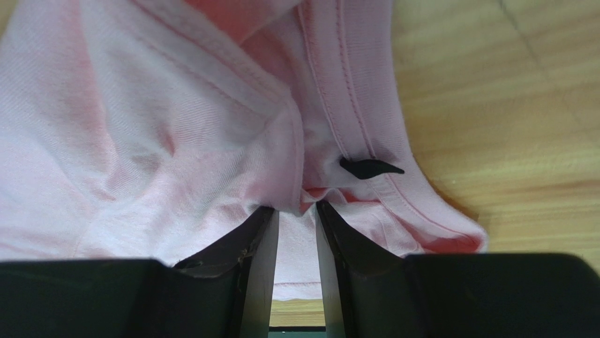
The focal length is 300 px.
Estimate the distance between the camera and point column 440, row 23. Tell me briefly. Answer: 3.1 inches from the camera.
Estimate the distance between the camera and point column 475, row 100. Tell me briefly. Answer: 3.8 inches from the camera.
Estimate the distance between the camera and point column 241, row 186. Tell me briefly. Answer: 5.5 inches from the camera.
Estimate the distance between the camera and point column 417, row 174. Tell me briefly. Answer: 4.8 inches from the camera.
